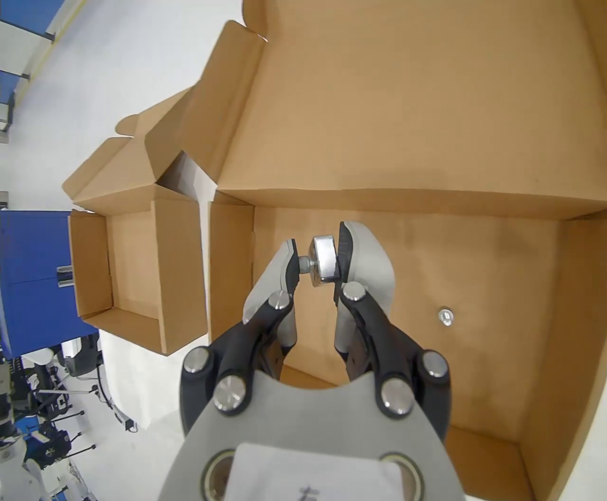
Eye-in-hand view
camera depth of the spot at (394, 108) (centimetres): 17.4
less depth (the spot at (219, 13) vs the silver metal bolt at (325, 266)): silver metal bolt at (325, 266)
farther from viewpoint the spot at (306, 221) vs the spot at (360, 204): spot at (306, 221)
